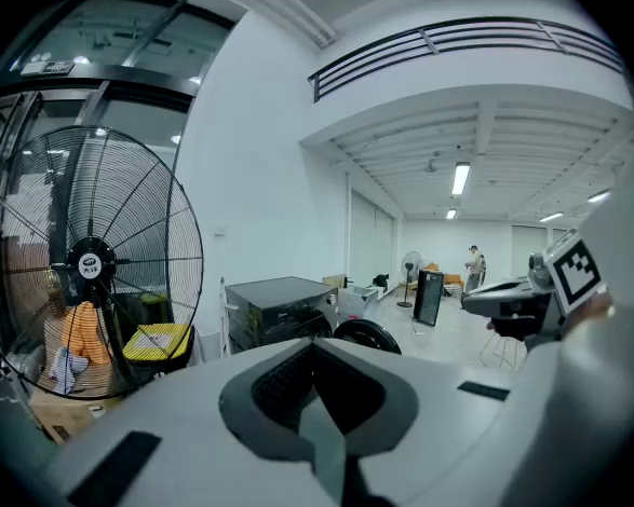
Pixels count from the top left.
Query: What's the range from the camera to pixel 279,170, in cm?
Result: Looks like 158.9 centimeters.
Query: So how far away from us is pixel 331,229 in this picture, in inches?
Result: Close to 93.3 inches.
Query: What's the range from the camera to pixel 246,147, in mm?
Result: About 1278 millimeters from the camera.
